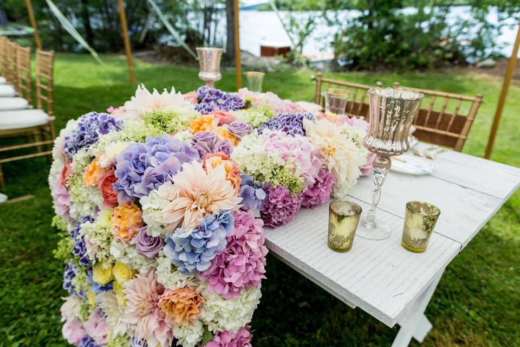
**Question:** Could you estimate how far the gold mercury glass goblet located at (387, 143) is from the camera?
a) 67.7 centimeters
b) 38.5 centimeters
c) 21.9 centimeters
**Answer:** a

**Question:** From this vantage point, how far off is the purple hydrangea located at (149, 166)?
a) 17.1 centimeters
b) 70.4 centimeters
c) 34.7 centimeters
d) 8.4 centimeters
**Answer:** b

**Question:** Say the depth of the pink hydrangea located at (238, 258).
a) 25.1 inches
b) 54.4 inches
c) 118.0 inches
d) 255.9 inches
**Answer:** a

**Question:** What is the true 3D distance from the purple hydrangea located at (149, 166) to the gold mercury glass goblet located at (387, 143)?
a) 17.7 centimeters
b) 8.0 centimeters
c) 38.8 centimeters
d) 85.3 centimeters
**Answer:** c

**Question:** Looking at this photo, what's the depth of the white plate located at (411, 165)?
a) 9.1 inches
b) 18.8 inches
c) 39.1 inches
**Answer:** c

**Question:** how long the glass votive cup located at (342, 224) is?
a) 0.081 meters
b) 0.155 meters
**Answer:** a

